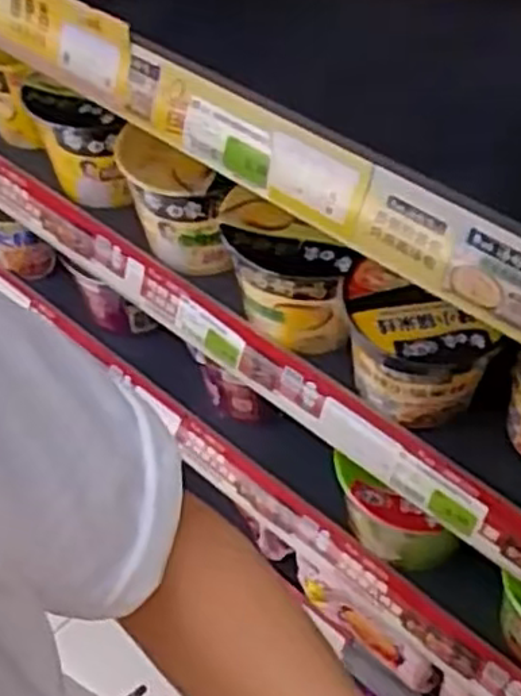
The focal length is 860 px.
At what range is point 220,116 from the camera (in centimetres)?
56.0

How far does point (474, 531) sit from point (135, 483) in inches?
15.47

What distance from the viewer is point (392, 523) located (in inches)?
28.99

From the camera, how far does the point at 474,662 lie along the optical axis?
0.77 meters

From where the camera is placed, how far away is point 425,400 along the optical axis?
0.61 m

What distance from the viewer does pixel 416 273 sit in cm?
50.0

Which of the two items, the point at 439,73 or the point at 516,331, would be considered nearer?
the point at 516,331

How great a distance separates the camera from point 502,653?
0.76m

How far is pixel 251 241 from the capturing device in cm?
65.0

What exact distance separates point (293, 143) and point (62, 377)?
28.9cm

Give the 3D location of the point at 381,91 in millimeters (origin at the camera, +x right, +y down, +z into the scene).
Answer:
(94, -200, 683)

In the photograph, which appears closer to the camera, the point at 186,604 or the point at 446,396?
the point at 186,604

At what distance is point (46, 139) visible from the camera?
31.08 inches

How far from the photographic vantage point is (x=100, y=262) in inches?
32.36

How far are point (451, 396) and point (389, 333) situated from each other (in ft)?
0.25

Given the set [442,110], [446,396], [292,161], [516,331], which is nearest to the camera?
[516,331]

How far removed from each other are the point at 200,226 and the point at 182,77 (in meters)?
0.17

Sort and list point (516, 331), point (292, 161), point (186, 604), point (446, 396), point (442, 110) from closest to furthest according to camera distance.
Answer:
point (186, 604), point (516, 331), point (292, 161), point (446, 396), point (442, 110)

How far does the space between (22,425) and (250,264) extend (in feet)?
1.26

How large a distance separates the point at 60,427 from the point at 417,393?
0.37m

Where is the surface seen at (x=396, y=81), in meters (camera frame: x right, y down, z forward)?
(0.104, -0.203, 0.672)

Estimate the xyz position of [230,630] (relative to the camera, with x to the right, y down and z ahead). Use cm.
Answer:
(-1.2, 11.3, 33.7)
